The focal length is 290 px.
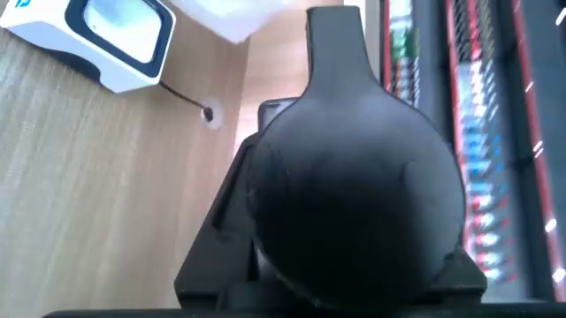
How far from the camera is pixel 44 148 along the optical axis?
0.867 ft

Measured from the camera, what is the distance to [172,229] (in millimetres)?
406

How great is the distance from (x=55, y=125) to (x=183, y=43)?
225 millimetres

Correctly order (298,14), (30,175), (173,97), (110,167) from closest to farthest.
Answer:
(30,175) < (110,167) < (173,97) < (298,14)

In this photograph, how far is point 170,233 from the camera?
400mm

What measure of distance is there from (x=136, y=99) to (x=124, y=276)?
0.699ft

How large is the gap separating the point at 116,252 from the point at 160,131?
0.159 m

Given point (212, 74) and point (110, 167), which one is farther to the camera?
point (212, 74)

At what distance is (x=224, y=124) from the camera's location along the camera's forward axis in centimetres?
52.8

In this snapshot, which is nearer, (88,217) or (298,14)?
(88,217)

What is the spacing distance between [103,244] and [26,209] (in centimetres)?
8.5

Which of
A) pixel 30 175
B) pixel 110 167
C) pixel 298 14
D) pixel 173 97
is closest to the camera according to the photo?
pixel 30 175

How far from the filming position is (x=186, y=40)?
0.439 meters

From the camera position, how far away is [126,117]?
344 millimetres

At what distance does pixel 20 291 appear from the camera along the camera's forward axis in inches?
9.71

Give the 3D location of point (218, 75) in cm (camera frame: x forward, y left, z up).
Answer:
(51.7, 11.5, 14.7)

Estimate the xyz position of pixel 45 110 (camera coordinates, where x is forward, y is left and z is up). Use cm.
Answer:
(26.6, 22.1, 4.3)

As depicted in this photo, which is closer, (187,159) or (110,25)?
(110,25)

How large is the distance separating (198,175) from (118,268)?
0.568ft

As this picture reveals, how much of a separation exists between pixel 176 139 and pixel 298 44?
30.8 centimetres

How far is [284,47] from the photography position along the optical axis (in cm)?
57.9

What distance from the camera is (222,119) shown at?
523 mm

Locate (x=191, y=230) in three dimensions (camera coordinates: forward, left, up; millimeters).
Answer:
(439, 139, -111)
